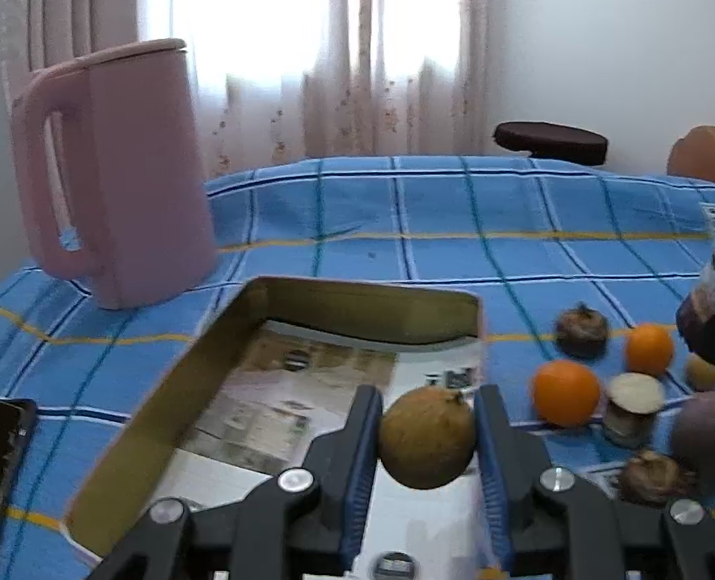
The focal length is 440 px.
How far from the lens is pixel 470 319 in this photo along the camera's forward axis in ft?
0.814

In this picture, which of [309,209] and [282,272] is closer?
[282,272]

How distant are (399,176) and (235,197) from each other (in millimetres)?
179

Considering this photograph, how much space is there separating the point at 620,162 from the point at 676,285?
2.297 meters

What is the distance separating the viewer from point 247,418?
22.8 cm

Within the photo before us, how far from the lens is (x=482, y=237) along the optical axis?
0.402 m

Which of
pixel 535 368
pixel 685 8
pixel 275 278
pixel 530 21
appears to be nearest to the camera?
pixel 535 368

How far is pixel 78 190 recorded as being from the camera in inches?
11.44

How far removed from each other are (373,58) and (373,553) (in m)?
1.629

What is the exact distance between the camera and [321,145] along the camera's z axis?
141.6cm

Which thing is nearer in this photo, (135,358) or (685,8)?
(135,358)

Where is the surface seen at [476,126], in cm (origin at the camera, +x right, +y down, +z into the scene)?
(67.3, -96.3, 233.2)

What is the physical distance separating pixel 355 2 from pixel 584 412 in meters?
1.497

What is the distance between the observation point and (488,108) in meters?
2.396

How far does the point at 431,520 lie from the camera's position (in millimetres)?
166

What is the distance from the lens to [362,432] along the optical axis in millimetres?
97

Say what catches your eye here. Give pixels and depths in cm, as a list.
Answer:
- brown fruit [427,437]: 9.8 cm
- tin [369,307]: 26.5 cm

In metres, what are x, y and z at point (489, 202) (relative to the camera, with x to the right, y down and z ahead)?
(0.133, -0.091, 0.421)
